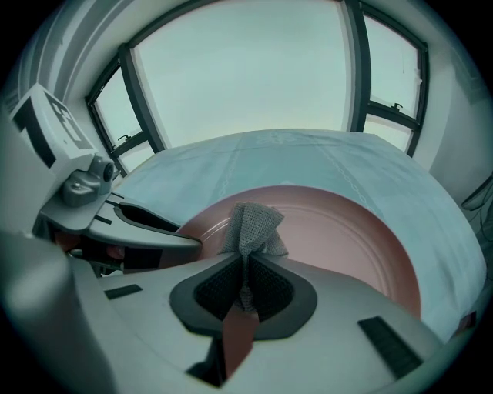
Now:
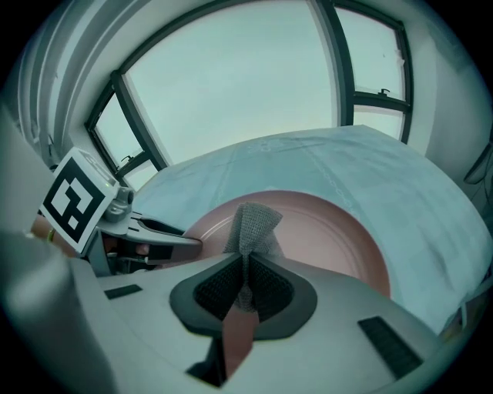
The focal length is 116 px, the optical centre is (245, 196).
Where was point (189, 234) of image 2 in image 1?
[184, 231]
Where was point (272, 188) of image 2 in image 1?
[288, 184]
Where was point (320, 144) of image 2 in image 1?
[336, 145]
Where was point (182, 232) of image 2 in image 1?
[176, 228]
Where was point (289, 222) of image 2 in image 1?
[313, 228]
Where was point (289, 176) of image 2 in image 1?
[306, 173]
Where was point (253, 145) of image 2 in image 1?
[262, 136]
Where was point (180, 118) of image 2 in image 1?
[185, 100]
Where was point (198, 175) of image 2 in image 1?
[199, 160]
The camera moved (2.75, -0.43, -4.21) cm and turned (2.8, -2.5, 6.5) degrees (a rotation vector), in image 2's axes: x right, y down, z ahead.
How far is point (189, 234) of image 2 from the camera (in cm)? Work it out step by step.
Match in image 1: (184, 231)
Lens distortion: too large to triangulate
Depth ≈ 16.3 cm
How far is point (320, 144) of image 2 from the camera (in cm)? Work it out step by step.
Match in image 1: (336, 145)
Lens distortion: too large to triangulate
Depth ≈ 34.2 cm
